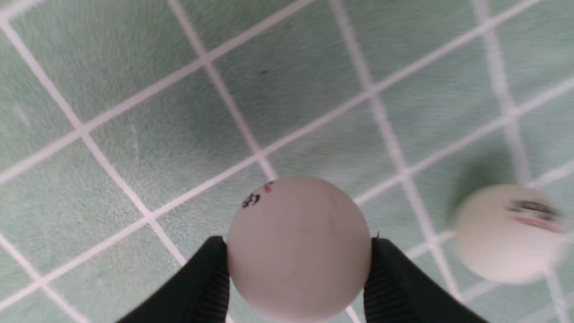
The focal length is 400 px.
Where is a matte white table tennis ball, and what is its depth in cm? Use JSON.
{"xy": [299, 237], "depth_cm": 9.6}
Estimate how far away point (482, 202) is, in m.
0.151
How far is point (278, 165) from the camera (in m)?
0.135
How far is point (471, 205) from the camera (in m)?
0.151
